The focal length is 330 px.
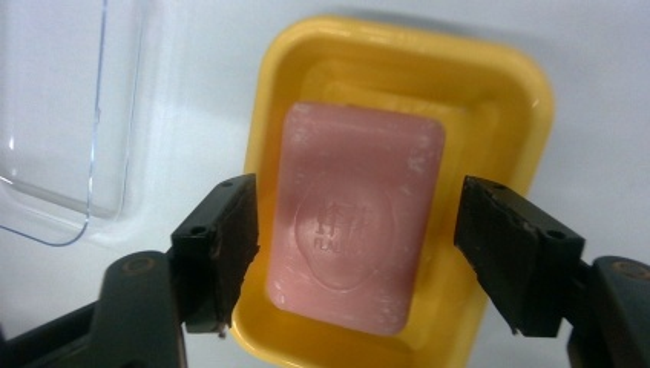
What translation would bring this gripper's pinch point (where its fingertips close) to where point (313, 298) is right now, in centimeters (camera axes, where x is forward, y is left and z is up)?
(0.3, 1.3, -3.3)

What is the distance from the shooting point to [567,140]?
0.13 m

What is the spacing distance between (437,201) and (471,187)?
1.40 inches

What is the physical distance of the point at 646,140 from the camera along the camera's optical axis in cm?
12.1

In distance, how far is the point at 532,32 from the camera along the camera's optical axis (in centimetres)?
12.2

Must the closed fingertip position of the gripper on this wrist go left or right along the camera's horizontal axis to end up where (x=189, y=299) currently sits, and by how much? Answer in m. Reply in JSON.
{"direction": "left", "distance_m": 0.036}

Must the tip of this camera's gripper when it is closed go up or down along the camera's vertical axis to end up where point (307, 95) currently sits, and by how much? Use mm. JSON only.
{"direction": "up", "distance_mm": 40}

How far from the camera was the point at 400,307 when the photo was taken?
0.11m

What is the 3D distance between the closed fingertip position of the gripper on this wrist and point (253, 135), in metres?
0.04

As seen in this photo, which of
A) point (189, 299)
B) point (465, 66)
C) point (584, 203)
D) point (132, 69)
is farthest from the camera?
point (132, 69)

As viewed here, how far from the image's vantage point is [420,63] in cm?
10.6

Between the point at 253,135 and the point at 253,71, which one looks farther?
the point at 253,71

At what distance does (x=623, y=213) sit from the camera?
0.13 m

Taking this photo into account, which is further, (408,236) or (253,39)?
(253,39)

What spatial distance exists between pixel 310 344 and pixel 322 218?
5.9 centimetres

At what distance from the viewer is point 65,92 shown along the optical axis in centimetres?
17.1

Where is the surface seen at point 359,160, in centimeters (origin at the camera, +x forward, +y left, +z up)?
(10.3, -1.1, 0.7)

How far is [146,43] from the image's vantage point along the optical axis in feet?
0.51

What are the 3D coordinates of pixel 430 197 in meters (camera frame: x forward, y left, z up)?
(0.103, -0.033, -0.004)

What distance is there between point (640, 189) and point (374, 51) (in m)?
0.11

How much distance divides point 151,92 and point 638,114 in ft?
0.67

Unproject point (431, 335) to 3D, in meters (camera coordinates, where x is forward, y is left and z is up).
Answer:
(0.129, -0.042, -0.059)

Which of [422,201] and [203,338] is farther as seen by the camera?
[203,338]

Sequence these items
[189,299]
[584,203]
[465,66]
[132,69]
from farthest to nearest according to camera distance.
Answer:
[132,69] > [584,203] > [465,66] > [189,299]

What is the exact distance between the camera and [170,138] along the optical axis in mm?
163

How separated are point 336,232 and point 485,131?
0.211 feet

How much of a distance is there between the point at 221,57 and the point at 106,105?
6.8cm
